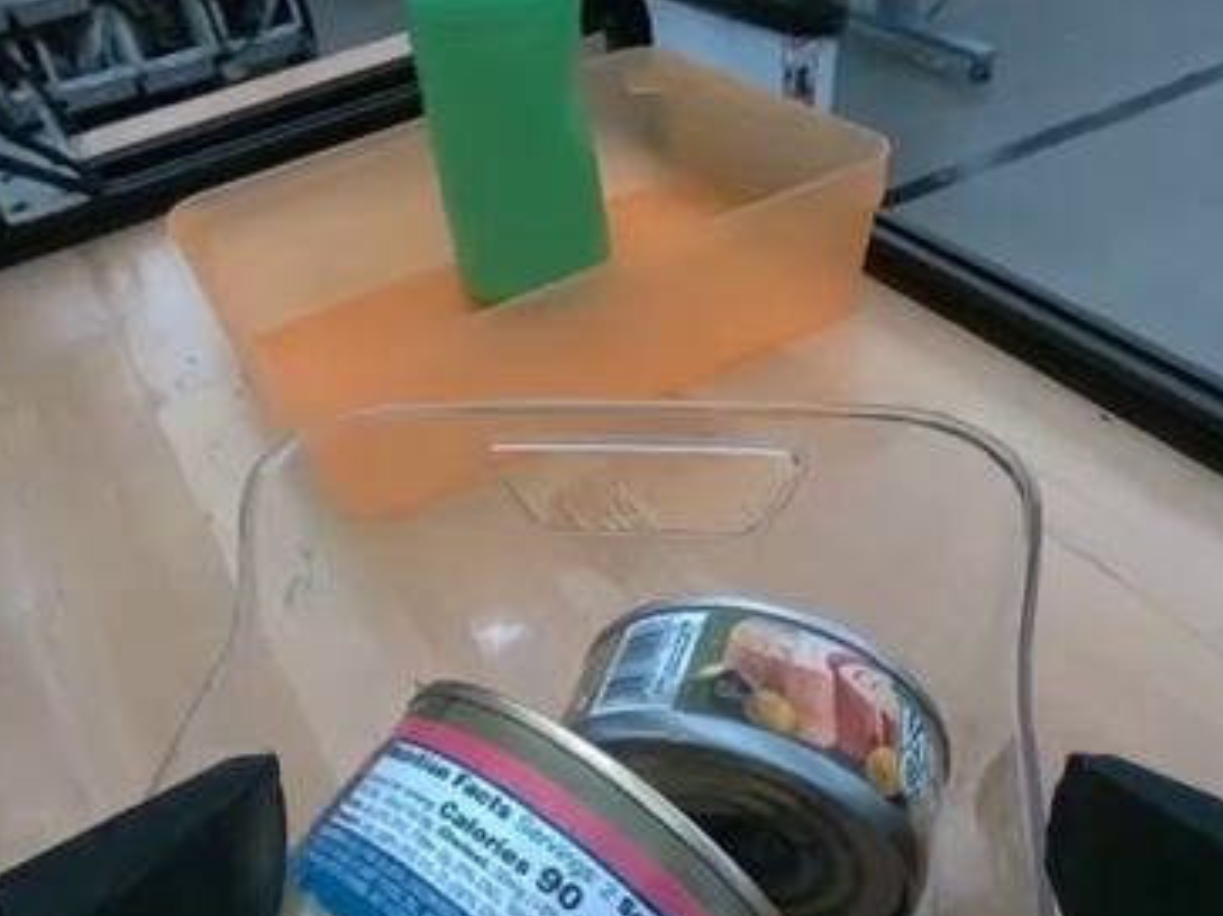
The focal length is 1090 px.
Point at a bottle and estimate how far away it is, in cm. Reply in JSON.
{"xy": [496, 45], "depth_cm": 41.5}
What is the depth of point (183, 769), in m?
0.329
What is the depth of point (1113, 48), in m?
2.855
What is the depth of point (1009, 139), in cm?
253.4
